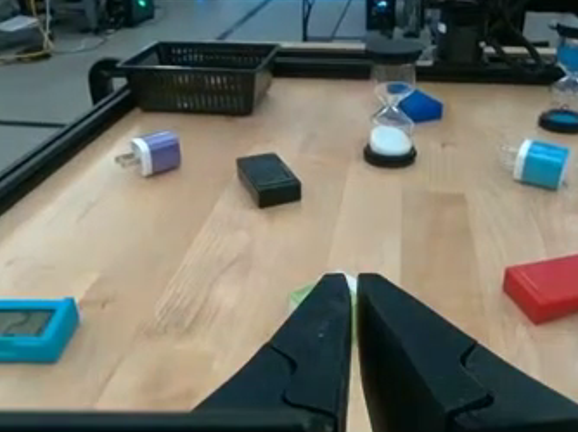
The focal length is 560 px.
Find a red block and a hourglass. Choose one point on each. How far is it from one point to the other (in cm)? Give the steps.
Red block: at (561, 285), depth ≈ 30.9 cm
Hourglass: at (388, 151), depth ≈ 47.7 cm
Gap in the image plane ≈ 11.1 cm
Depth gap = 47.7 − 30.9 = 16.8 cm
Straight-line distance = √(gap in the image plane² + depth gap²) = √(11.1² + 16.8²) = 20.1 cm
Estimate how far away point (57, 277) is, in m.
0.354
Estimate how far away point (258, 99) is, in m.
0.597
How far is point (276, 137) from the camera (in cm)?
54.2
